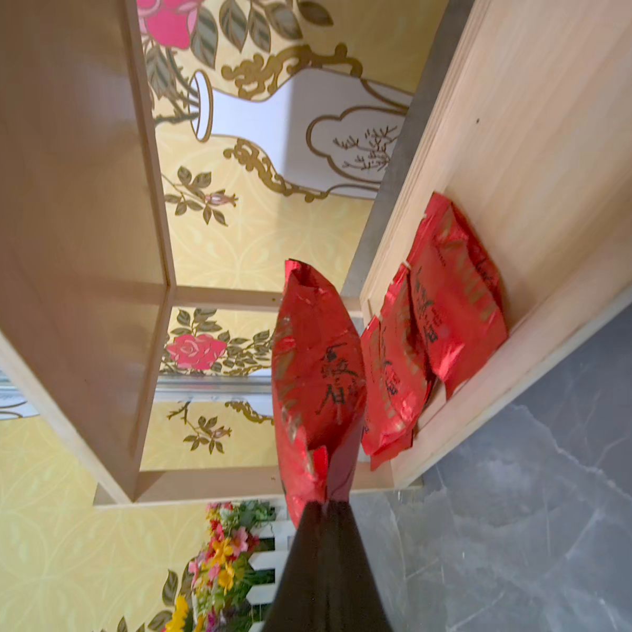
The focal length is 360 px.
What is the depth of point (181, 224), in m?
0.471
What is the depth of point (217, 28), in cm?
31.7
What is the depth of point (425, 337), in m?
0.209
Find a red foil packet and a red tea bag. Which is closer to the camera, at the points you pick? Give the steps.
Red foil packet: at (399, 383), depth ≈ 23.4 cm
Red tea bag: at (455, 304), depth ≈ 18.7 cm
Comparison: 18.7 < 23.4
Closer: red tea bag
